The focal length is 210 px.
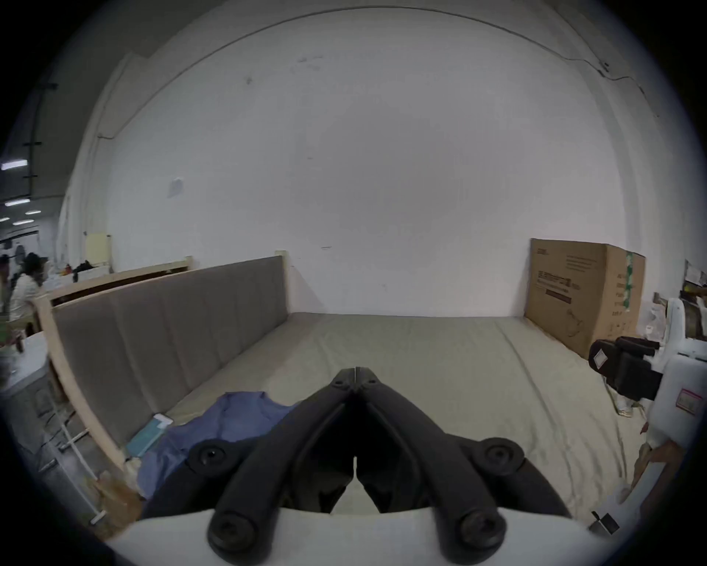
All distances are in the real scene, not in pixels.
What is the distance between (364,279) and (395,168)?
64.3 cm

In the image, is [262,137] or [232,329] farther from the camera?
[262,137]

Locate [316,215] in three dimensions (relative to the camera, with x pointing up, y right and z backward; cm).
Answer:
(39.0, -21.1, -113.8)

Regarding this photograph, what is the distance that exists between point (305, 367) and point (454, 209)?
3.474 feet

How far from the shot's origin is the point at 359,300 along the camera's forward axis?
119.8 centimetres

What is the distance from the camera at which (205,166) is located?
3.799 feet

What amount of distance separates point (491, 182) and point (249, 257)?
1.55 meters

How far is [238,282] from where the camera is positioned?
752 mm

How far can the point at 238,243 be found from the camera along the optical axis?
1242 mm

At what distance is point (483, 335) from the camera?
84.9 centimetres

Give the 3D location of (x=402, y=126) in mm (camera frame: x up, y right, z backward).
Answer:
(899, 279, -957)

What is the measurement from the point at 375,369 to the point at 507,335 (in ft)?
2.26

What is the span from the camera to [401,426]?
6.1 cm

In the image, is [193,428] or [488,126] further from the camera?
[488,126]

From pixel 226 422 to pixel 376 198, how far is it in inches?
45.17

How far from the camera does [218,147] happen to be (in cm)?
111.7

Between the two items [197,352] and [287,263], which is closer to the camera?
[197,352]

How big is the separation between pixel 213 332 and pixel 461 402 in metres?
0.80

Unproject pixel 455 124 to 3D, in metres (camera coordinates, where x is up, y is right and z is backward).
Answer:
(0.935, 0.596, -0.901)

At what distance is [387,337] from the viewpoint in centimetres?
90.2

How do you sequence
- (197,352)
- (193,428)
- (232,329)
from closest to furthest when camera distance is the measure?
(193,428), (197,352), (232,329)

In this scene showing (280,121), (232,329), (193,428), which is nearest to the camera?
(193,428)

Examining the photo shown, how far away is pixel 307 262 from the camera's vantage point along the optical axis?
3.937ft
